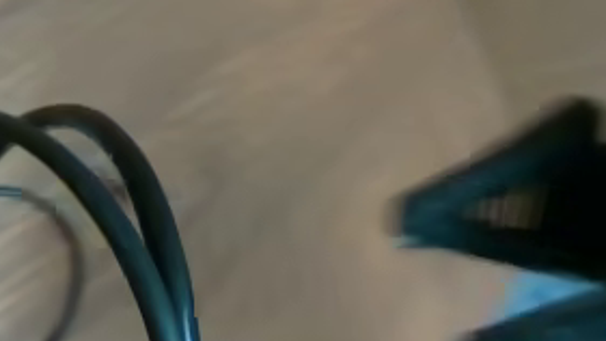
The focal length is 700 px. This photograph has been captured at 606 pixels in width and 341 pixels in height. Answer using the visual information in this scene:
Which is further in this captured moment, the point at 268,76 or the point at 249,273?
the point at 268,76

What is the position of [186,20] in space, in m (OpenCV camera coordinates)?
(-0.093, -0.118, 0.543)

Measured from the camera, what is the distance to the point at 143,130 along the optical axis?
0.49 m

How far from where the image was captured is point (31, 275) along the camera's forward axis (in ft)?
1.34

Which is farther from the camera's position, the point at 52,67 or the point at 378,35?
the point at 378,35

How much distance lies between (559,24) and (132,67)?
603 millimetres

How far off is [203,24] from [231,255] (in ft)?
0.61

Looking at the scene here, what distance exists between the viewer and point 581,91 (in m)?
0.94

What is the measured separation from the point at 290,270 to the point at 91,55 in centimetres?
24.7

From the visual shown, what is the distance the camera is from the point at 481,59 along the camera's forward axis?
94.4 cm

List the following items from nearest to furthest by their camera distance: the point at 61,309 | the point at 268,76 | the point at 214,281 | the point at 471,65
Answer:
the point at 61,309, the point at 214,281, the point at 268,76, the point at 471,65

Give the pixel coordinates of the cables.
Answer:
[160, 273]

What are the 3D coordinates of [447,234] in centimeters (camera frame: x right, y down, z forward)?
(4.8, 2.2, 25.3)

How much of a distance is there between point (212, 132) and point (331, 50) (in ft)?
0.62

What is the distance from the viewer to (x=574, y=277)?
0.878 ft

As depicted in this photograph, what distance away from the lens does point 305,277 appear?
23.99 inches

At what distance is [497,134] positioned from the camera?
37.09 inches

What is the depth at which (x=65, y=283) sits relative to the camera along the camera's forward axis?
0.43 meters
